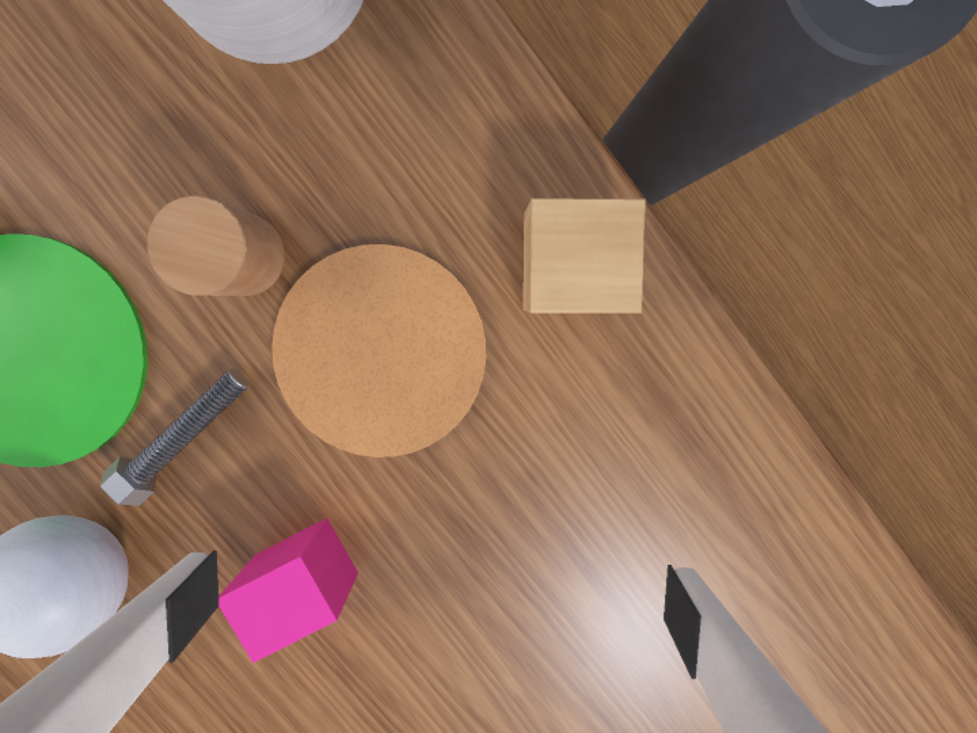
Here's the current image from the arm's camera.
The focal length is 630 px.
Input: Is the block @ (289,591) leftwards compared to the claw? Return a boolean.
Output: true
Input: Tell me how far the end effector's fingertips are from the coaster @ (64,353). Round it. Answer in a sentence.
Output: From the fingertips, the distance to the coaster @ (64,353) comes to 23 cm.
Input: gripper pushed 7.4 cm where it points... still short of the ball @ (57,584)? Return a boolean.
Output: true
